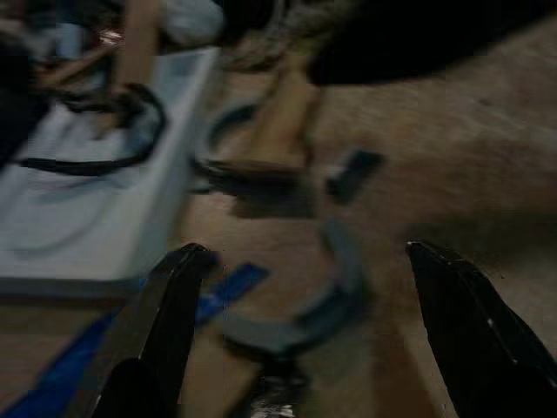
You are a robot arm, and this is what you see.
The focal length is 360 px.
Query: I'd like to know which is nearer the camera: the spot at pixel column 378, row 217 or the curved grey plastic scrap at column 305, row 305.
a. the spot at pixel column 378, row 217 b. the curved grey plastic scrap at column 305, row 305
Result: b
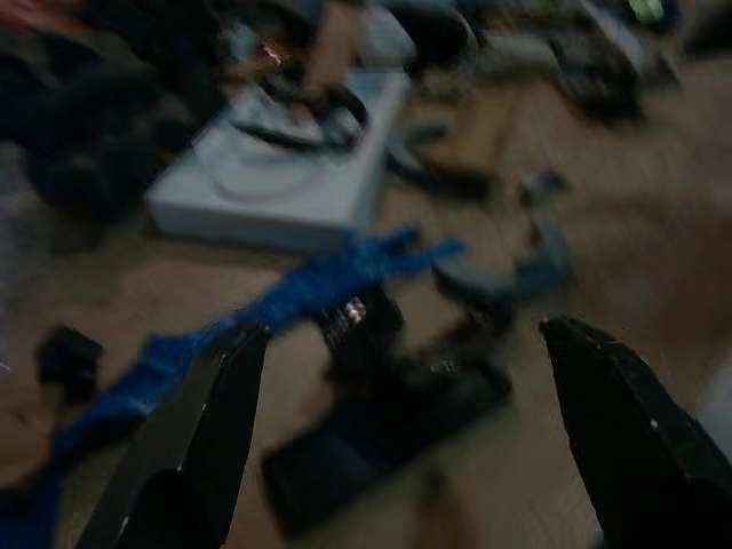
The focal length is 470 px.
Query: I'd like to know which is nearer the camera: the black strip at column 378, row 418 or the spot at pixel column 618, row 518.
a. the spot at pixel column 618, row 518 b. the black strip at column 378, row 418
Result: a
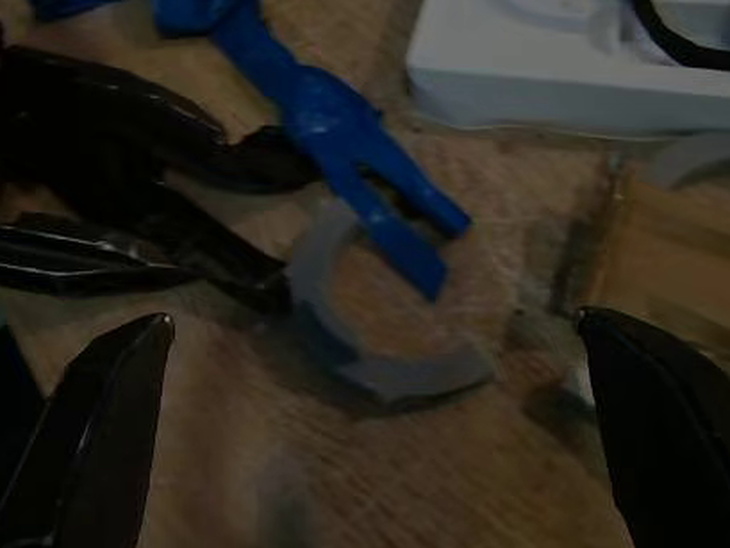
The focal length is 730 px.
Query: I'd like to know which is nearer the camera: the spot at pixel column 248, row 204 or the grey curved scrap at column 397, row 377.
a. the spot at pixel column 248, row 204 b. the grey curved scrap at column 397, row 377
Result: b
